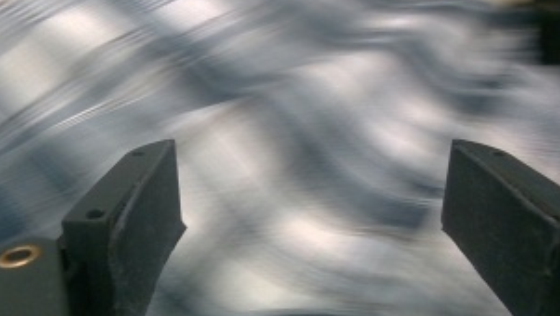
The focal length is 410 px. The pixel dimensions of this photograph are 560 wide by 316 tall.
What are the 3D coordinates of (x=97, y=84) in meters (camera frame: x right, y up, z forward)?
(-0.090, 0.036, 0.197)

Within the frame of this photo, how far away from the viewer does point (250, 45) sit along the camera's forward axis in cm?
24.7

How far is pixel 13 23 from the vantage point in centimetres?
19.7

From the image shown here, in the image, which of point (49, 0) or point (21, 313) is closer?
point (21, 313)

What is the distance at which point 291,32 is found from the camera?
10.52 inches

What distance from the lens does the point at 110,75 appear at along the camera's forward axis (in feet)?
0.661

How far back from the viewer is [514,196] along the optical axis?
0.073 metres

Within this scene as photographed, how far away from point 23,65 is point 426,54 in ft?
0.870

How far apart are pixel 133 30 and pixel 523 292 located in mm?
218

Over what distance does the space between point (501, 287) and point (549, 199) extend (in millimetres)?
19

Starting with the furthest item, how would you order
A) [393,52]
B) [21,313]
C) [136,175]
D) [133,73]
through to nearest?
[393,52] > [133,73] > [136,175] > [21,313]

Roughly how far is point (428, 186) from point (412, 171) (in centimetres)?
1.2

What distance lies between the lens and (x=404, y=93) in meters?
0.270

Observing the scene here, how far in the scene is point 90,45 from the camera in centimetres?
20.6

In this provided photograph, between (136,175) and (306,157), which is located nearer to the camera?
(136,175)

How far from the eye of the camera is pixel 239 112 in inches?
8.51

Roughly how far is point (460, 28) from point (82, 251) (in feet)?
1.176

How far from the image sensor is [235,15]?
259 millimetres

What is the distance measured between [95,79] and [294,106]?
0.106 metres

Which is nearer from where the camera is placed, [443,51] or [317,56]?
[317,56]

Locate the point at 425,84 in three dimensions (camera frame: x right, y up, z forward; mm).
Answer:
(102, 52, 284)

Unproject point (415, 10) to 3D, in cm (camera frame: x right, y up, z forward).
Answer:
(11.5, 12.6, 33.9)

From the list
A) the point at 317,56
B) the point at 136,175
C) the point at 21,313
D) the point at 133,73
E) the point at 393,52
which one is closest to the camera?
the point at 21,313
